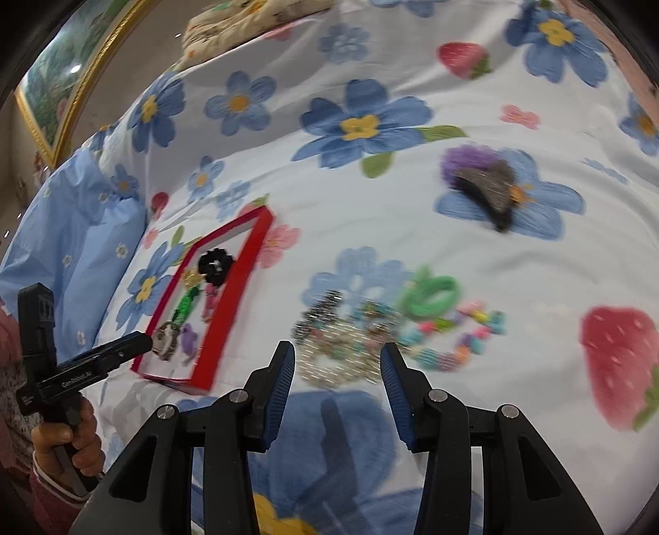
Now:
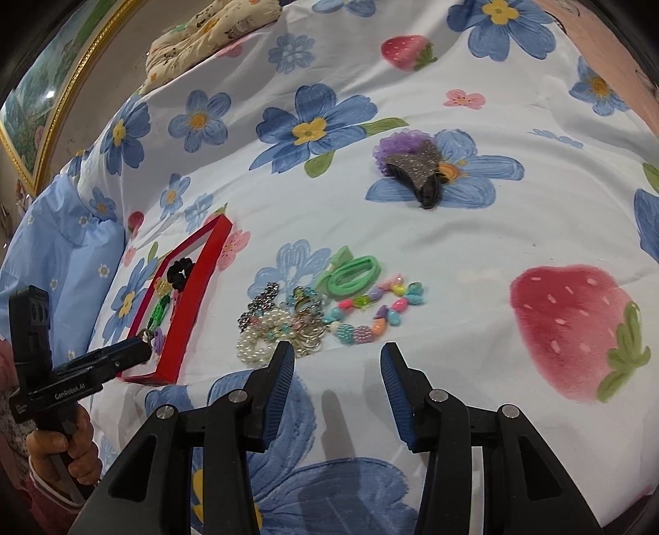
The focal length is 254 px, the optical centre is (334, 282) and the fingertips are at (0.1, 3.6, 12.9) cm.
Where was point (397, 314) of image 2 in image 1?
[480, 342]
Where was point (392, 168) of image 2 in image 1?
[463, 182]
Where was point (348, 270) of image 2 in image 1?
[430, 290]
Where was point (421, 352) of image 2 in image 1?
[502, 383]
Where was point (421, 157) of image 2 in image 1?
[495, 176]
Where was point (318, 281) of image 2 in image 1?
[398, 298]
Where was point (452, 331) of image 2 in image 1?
[533, 365]
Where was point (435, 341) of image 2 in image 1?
[517, 373]
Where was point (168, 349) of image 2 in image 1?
[205, 353]
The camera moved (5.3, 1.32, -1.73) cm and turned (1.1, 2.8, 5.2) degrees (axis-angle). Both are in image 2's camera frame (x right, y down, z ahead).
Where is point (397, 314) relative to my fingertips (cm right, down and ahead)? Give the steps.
Same point in image 1: (480, 342)
Lens distortion: too large to triangulate
Estimated depth ≈ 17.3 cm
Right of the camera = (x - centre x) · depth / focal length = (397 - 334) · 17.3 / 254 = 4.3 cm
Down from the camera = (y - centre y) · depth / focal length = (314 - 282) · 17.3 / 254 = 2.2 cm
Offset = (right, down, depth) - fingertips = (4.3, 2.2, 17.3) - (0.1, 3.6, 12.9) = (4.2, -1.4, 4.4) cm
Between the fingers? no
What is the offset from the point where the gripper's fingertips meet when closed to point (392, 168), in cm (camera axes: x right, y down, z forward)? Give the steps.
Same point in image 1: (463, 182)
Lens distortion: too large to triangulate
Estimated depth ≈ 26.5 cm
Right of the camera ≈ 6.6 cm
Down from the camera ≈ -13.1 cm
Offset = (right, down, depth) - fingertips = (6.6, -13.1, 26.5) - (0.1, 3.6, 12.9) = (6.5, -16.7, 13.6) cm
Between the fingers? no
